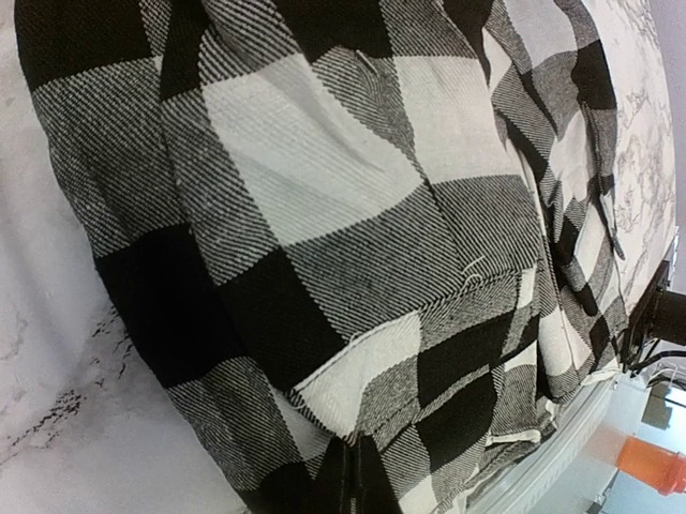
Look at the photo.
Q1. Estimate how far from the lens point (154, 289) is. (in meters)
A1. approximately 0.07 meters

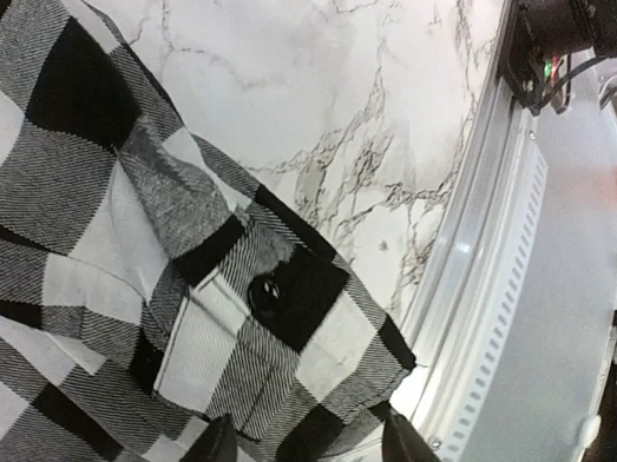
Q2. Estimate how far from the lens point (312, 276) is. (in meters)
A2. approximately 0.15 meters

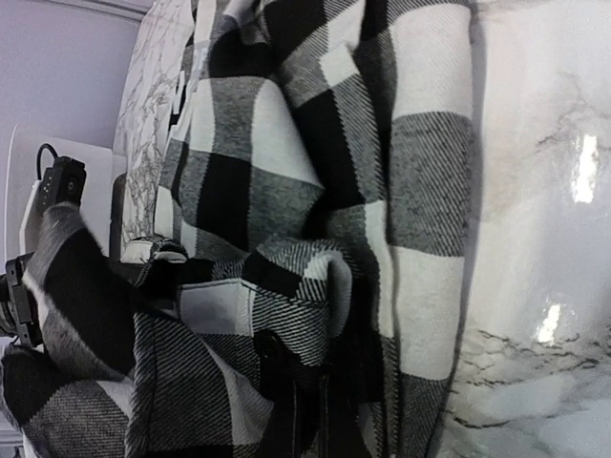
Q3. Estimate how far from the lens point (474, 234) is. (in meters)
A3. approximately 0.09 meters

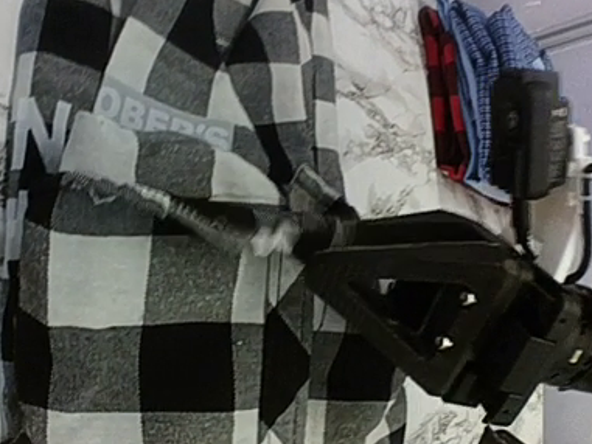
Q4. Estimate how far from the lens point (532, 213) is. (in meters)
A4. approximately 0.21 meters

